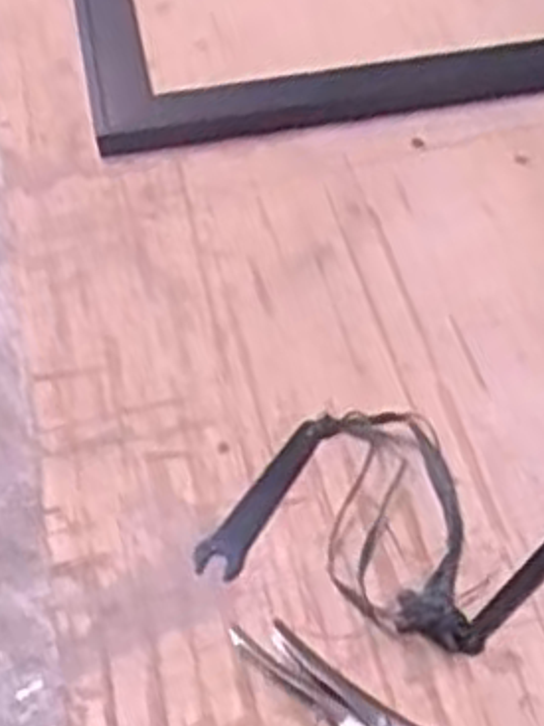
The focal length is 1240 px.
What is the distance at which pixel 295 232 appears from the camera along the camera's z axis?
84.6 centimetres

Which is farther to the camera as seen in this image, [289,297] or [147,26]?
[147,26]

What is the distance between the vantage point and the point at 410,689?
25.52 inches

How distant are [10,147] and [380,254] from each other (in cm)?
28.6

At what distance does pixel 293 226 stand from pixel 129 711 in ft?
1.159

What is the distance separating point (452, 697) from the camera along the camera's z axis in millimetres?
643

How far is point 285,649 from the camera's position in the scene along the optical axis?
2.163 feet

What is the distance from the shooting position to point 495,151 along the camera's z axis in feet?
2.899

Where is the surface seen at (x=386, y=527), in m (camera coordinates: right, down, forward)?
(0.064, 0.091, 0.697)

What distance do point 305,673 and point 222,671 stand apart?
4.3cm

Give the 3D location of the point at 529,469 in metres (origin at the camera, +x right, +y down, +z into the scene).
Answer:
(0.150, 0.062, 0.722)

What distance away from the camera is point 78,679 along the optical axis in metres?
0.649

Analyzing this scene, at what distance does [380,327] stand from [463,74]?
24.1 centimetres

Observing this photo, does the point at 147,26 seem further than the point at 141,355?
Yes

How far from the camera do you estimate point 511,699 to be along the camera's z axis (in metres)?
0.640

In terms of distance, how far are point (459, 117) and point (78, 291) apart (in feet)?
1.027

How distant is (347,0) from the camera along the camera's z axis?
0.975 m

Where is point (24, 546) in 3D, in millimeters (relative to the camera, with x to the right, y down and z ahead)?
(-299, 222, 1530)

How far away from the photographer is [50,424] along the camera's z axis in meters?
0.744

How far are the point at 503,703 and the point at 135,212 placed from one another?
0.412m
